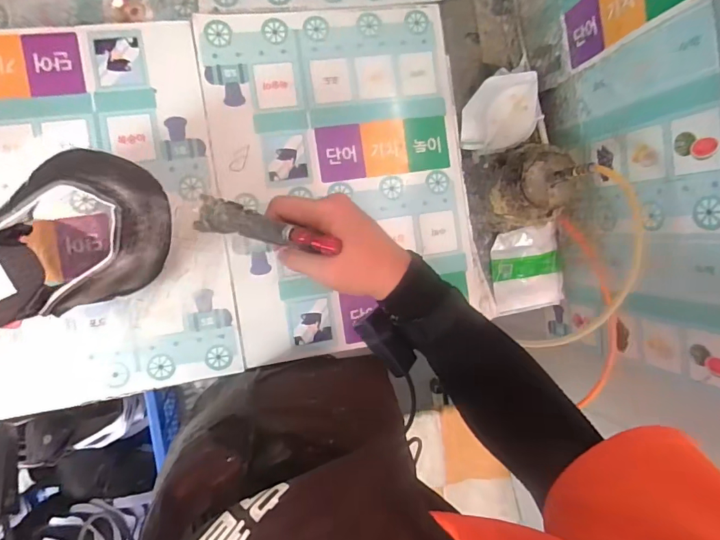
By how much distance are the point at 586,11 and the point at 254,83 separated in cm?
49.8

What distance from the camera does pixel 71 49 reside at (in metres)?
0.650

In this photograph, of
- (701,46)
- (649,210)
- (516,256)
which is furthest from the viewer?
(516,256)

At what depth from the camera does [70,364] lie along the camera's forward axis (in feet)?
2.188

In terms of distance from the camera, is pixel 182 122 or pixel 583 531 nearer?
pixel 583 531

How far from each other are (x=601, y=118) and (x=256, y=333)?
23.89 inches

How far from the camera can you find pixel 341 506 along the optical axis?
30.9 cm

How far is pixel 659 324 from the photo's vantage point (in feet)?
2.048

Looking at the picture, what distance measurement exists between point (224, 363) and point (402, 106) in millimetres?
494

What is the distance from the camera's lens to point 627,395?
0.682 meters

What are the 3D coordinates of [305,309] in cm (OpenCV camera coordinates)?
(-8.6, 6.2, 71.4)

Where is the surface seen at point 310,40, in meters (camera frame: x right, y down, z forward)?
(-0.077, -0.359, 0.710)

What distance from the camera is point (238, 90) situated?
0.692 m

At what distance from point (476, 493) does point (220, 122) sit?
3.377 feet

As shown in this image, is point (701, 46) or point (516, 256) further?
point (516, 256)

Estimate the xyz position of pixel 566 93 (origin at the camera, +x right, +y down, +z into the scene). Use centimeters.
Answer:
(33.0, -28.2, 72.3)

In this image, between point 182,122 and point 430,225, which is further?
point 430,225

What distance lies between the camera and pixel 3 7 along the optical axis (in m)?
0.630

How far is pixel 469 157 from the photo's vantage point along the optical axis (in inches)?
30.41

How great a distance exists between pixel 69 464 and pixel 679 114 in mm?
1459

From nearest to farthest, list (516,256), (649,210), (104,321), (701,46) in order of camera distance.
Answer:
1. (701,46)
2. (649,210)
3. (104,321)
4. (516,256)

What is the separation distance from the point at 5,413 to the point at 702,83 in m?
0.988

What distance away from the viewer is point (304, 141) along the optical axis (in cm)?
71.0
